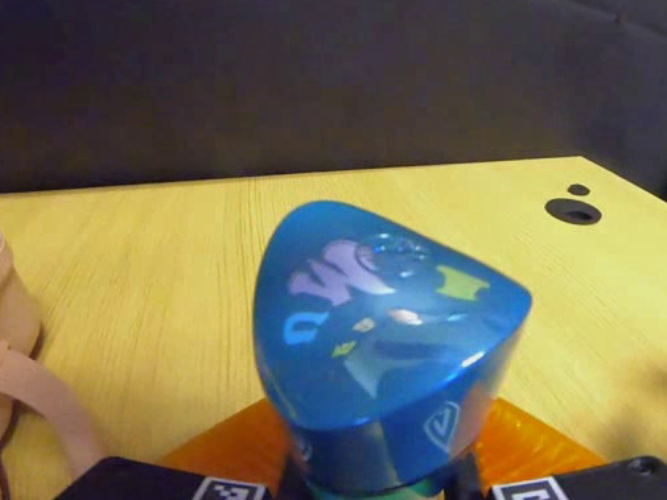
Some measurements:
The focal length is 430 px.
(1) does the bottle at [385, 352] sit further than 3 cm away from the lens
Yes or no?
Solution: Yes.
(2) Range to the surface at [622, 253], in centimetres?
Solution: 28.8
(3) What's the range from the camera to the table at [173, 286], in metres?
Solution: 0.269
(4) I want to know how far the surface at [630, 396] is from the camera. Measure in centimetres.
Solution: 17.2
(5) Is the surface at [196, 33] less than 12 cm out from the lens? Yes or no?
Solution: No.
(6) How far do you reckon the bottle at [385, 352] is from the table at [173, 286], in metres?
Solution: 0.232
